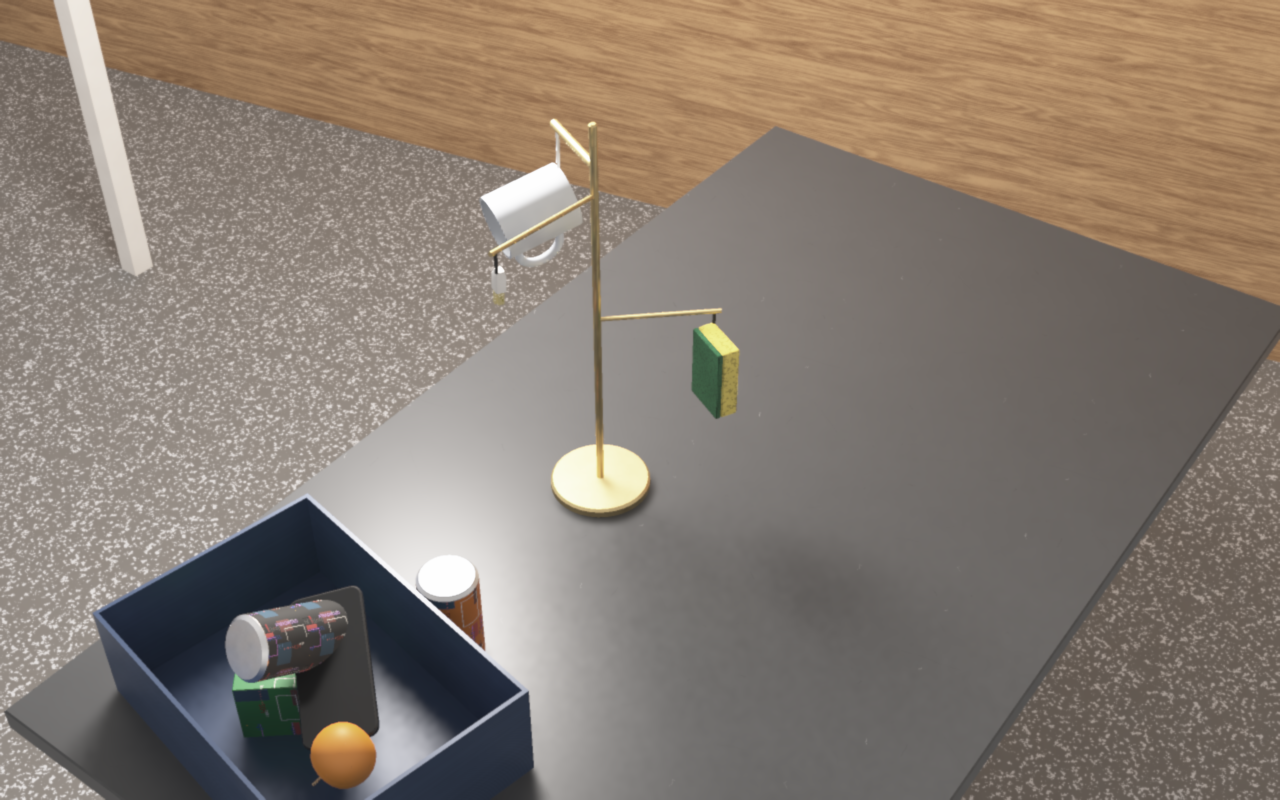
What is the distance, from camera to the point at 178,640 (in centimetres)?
170.8

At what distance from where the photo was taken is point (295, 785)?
1588mm

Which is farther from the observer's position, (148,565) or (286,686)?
(148,565)

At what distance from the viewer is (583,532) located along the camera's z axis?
1.869 metres

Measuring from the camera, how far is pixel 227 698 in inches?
65.88

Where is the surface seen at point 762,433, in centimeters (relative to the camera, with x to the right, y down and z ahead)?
(15.5, 4.2, 200.5)

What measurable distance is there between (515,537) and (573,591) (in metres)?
0.112

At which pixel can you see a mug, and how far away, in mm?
(530,210), 1715 mm

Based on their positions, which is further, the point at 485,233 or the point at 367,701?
the point at 485,233

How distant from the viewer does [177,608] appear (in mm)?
1684

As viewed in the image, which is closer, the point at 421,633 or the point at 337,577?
the point at 421,633

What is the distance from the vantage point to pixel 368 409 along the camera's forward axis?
3.368 m

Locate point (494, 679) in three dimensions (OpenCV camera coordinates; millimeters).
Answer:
(-144, 277, 1572)

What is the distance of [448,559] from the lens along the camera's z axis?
5.461 feet

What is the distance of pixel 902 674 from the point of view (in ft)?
5.585

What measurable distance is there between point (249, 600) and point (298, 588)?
61 millimetres

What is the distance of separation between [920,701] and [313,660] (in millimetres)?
632

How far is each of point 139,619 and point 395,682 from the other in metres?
0.274

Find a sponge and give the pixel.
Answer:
(715, 370)
